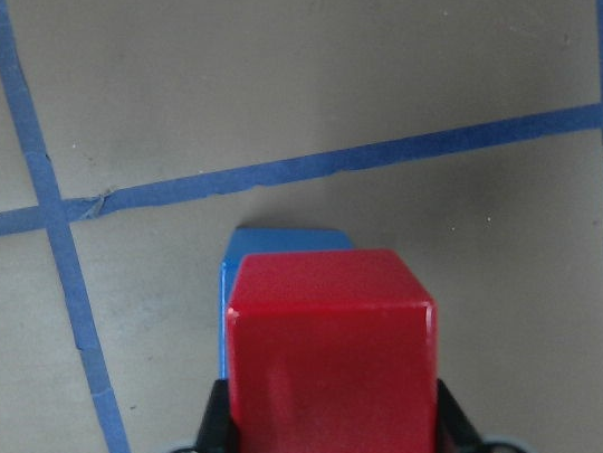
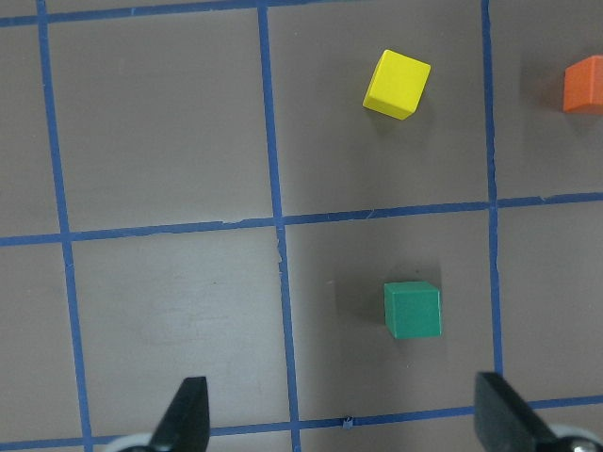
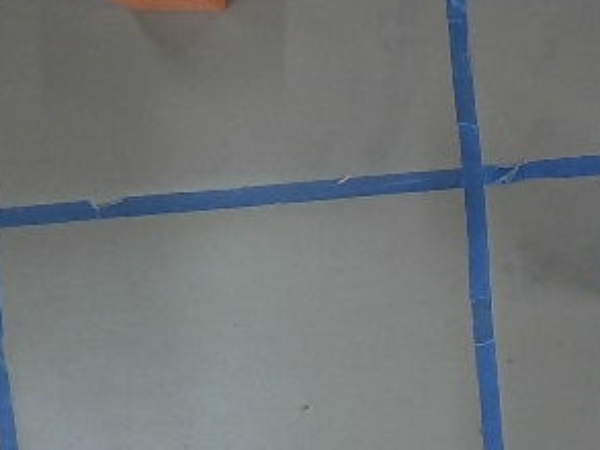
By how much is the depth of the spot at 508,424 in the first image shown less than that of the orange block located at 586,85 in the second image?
19.6 cm
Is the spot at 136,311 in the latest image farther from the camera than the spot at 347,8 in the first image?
yes
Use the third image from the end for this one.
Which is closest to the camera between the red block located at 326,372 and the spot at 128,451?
the red block located at 326,372
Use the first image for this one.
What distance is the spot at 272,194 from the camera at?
21.8 cm
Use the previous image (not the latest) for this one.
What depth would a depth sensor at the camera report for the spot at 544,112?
48.4 cm
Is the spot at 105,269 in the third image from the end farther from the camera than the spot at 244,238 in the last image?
no
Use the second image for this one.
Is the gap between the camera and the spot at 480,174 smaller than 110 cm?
yes
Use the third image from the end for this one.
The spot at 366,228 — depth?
22.4 cm
